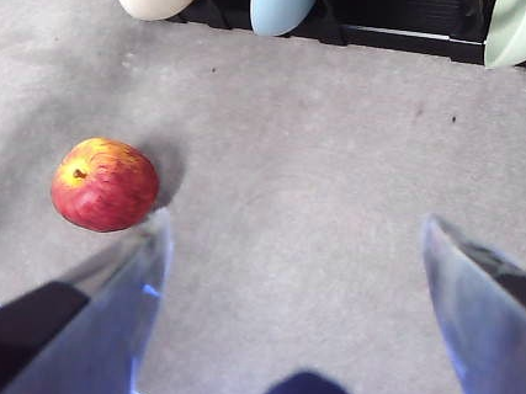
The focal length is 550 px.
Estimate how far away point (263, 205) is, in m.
0.420
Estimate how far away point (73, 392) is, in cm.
8.6
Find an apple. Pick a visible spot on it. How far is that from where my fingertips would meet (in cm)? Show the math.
Where the fingertips would meet: pixel (297, 229), depth ≈ 13.4 cm
Apple: pixel (106, 182), depth ≈ 41.6 cm
Ahead = object depth - fingertip depth = 41.6 - 13.4 = 28.2 cm
Right of the fingertips ≈ -14.3 cm
Down from the fingertips ≈ 1.9 cm
Distance = sqrt(ahead^2 + right^2 + down^2) = sqrt(28.2^2 + (-14.3)^2 + 1.9^2) = 31.7 cm
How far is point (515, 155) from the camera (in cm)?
35.9
